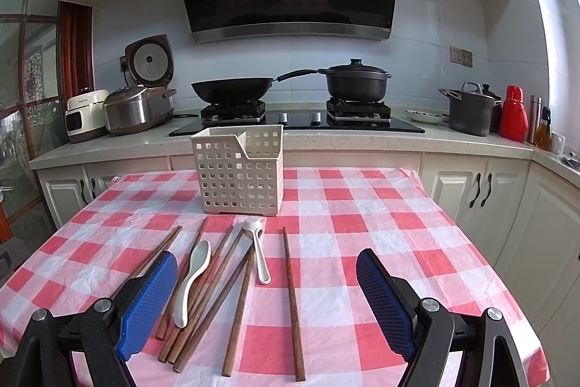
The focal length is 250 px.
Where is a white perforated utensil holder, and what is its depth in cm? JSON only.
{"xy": [239, 163], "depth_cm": 40.8}
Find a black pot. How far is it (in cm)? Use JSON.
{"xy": [471, 107], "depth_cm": 63.1}
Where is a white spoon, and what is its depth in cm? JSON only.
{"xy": [199, 261], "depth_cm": 31.7}
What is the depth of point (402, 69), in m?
1.021
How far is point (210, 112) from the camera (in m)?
0.836
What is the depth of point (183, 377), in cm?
17.3
